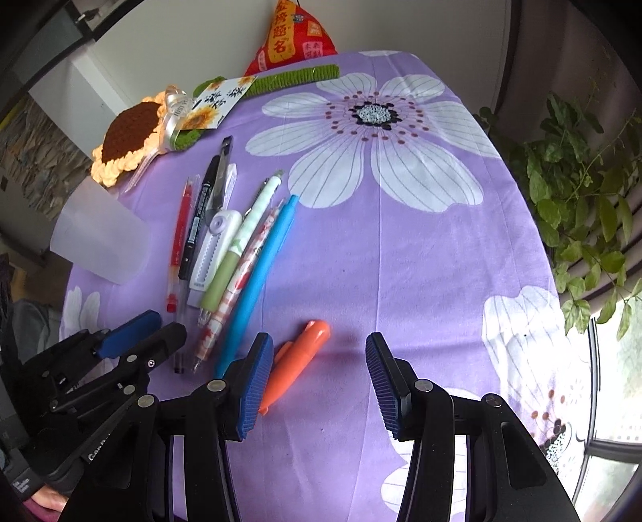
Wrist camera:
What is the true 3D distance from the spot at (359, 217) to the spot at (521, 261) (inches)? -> Roughly 4.8 in in a straight line.
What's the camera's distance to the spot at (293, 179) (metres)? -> Roughly 0.194 m from the viewpoint.
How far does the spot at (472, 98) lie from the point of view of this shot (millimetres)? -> Estimated at 487 mm.
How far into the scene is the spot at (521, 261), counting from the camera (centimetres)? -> Depth: 12.8 cm.
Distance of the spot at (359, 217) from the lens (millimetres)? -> Roughly 167 mm.
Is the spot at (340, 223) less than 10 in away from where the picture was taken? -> Yes.
